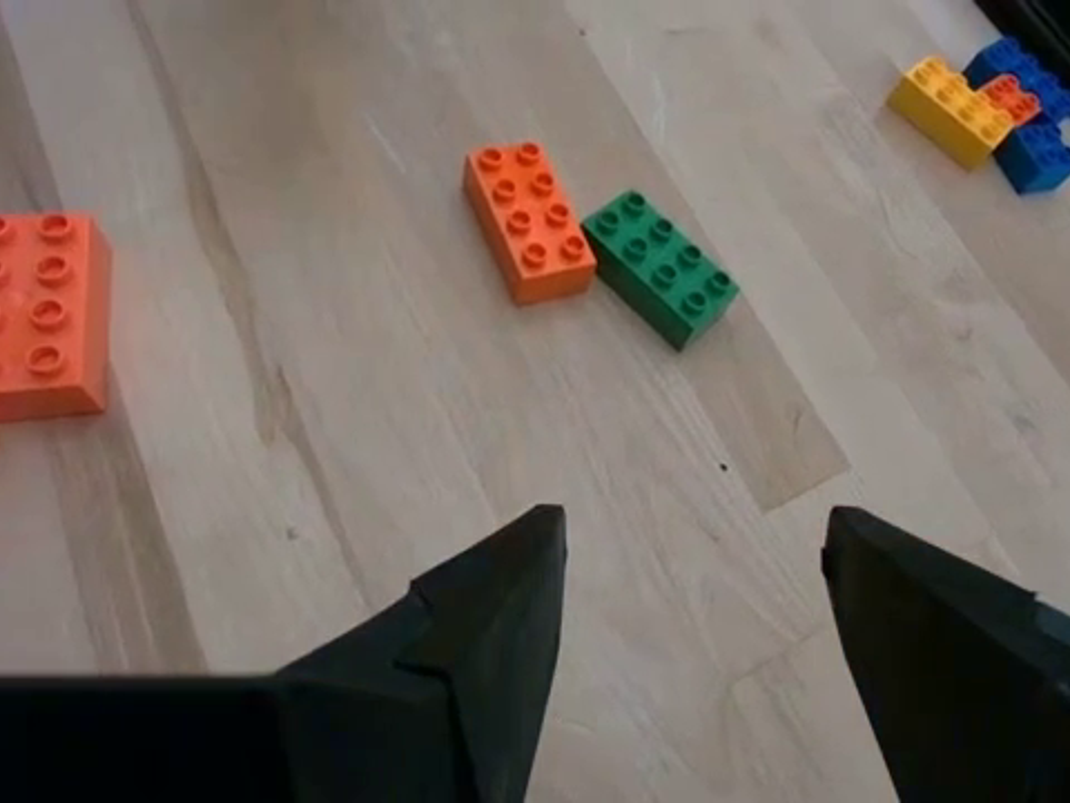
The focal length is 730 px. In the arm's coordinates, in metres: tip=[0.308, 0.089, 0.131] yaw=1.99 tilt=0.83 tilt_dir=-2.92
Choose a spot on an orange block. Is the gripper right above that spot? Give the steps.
Orange block: at (527, 219)
Where the gripper would land: (573, 649)
Offset right in the picture ≈ -0.028 m
Offset up in the picture ≈ 0.156 m
Picture right, in the arm's axes = (cos(yaw), sin(yaw)) = (cos(1.99), sin(1.99)) = (-0.407, 0.913)
Picture up, in the arm's axes = (-sin(yaw), cos(yaw)) = (-0.913, -0.407)
Move = offset right * picture right + offset up * picture up = -0.028 * (-0.407, 0.913) + 0.156 * (-0.913, -0.407) = (-0.131, -0.089) m
Goal = tip + move = (0.308, 0.089) + (-0.131, -0.089) = (0.177, 0.000) m
Length of the move = sqrt((-0.131)^2 + (-0.089)^2) = 0.158 m
Lined up (within 0.02 m)? 0.158 >= 0.02, so no
